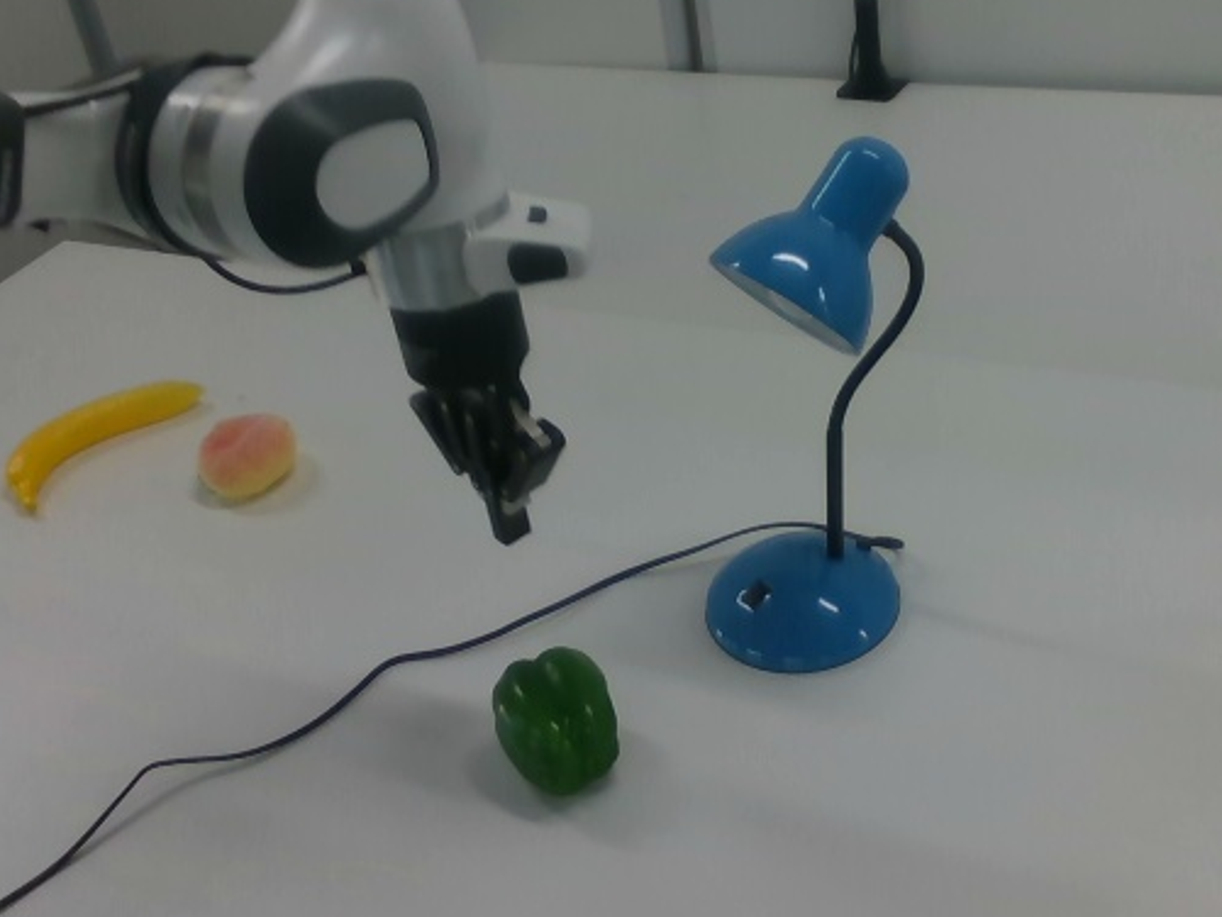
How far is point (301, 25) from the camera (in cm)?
73.5
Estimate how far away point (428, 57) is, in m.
0.758
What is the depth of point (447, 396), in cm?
89.2
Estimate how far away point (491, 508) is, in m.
0.924
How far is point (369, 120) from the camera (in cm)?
71.6
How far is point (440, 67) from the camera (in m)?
0.764
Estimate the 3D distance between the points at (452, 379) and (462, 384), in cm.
0.6
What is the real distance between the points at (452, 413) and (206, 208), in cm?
22.3
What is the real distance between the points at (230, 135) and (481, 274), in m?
0.162
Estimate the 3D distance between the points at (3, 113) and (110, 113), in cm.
5.9
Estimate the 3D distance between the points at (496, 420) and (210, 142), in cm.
24.0
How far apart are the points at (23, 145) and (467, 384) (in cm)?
26.2
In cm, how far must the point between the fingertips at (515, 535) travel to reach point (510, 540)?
1.1
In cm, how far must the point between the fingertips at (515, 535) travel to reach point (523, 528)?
1.7
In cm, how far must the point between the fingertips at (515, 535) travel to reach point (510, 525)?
1.8
